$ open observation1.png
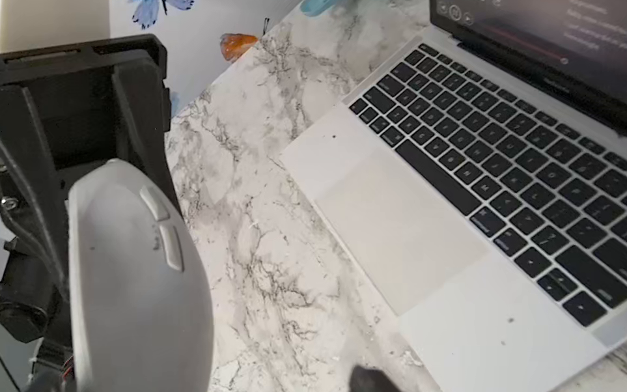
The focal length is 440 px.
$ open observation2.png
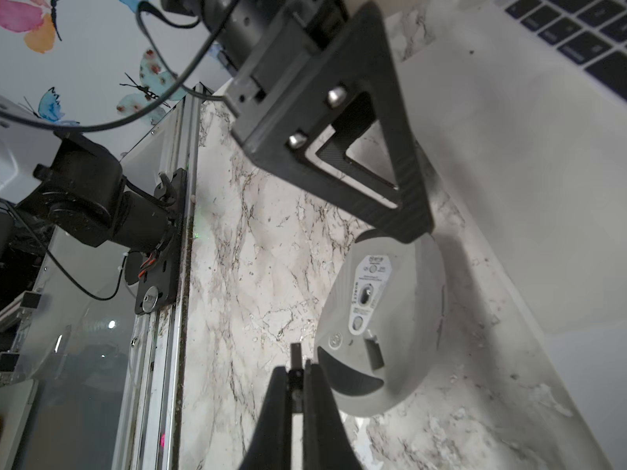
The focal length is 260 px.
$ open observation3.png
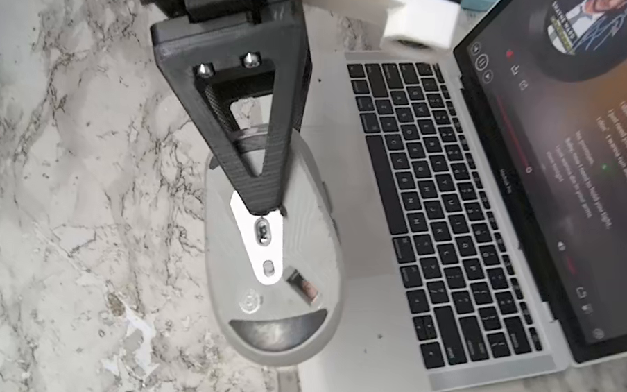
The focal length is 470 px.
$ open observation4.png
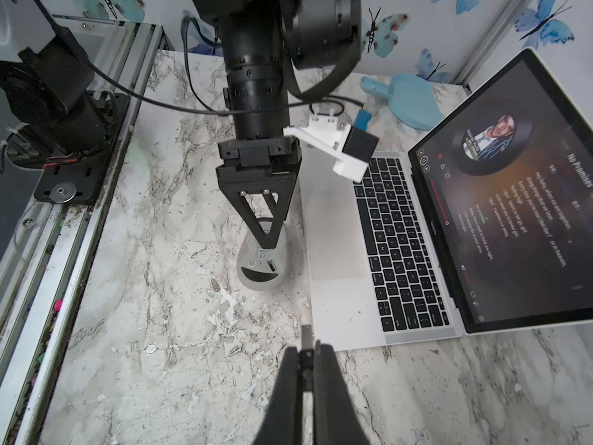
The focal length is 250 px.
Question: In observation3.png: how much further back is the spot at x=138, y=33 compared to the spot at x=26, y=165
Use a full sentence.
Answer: The additional distance from the camera to the spot at x=138, y=33, beyond the spot at x=26, y=165, is 7.9 cm.

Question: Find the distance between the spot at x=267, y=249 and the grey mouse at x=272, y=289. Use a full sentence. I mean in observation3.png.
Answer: Measured point to point, the spot at x=267, y=249 and the grey mouse at x=272, y=289 are 1.6 cm apart.

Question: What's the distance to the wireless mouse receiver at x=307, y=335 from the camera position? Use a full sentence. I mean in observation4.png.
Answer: The wireless mouse receiver at x=307, y=335 appears at a camera distance of 10.6 cm.

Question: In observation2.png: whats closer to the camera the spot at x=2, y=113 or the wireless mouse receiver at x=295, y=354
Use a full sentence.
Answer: Comparing the spot at x=2, y=113 with the wireless mouse receiver at x=295, y=354, the nearer to the camera is the wireless mouse receiver at x=295, y=354.

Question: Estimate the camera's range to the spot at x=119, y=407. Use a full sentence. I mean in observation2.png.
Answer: Along the camera's viewing axis, the spot at x=119, y=407 is 27.9 cm out.

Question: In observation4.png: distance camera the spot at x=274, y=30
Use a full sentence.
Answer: The camera sees the spot at x=274, y=30 at a depth of 19.7 cm.

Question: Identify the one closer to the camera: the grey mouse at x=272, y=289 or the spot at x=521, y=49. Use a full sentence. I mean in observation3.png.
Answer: The grey mouse at x=272, y=289 and the spot at x=521, y=49 differ in depth, and the closer of them is the grey mouse at x=272, y=289.

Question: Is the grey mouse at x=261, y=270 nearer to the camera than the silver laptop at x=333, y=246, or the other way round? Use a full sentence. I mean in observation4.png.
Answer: Of the two, the silver laptop at x=333, y=246 and the grey mouse at x=261, y=270, the one nearest the camera is the grey mouse.

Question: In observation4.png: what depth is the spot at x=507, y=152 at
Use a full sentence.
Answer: Seen from the camera, the spot at x=507, y=152 lies at a depth of 31.4 cm.

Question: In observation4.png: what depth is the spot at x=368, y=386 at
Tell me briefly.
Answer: The camera depth at the spot at x=368, y=386 is 30.4 cm.

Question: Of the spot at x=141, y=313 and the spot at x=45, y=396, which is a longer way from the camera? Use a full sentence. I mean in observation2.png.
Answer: Between the spot at x=141, y=313 and the spot at x=45, y=396, the object deeper in the scene is the spot at x=45, y=396.

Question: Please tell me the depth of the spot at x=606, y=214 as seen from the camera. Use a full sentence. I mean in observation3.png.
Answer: The photo places the spot at x=606, y=214 at a depth of 35.9 cm.

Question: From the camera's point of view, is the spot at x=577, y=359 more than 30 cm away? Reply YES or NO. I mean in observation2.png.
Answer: NO.

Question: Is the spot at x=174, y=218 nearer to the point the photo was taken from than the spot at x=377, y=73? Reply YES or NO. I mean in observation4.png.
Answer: YES.

